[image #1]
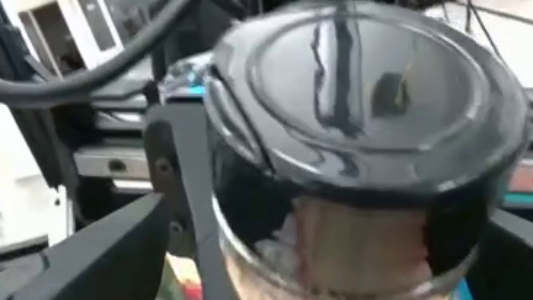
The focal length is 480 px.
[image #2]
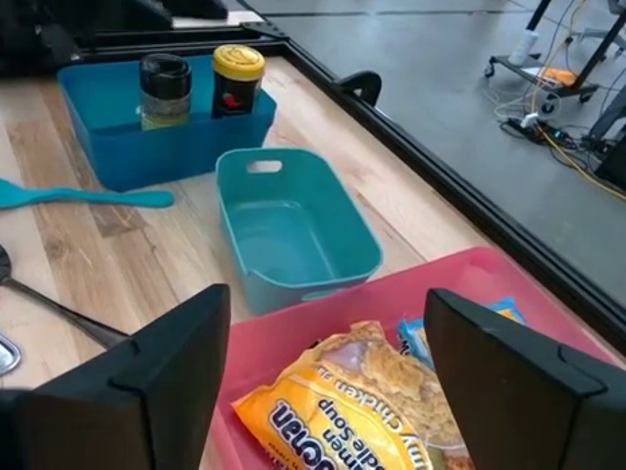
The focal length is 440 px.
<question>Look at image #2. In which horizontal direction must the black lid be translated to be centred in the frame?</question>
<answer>right</answer>
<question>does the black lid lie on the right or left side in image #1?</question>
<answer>right</answer>
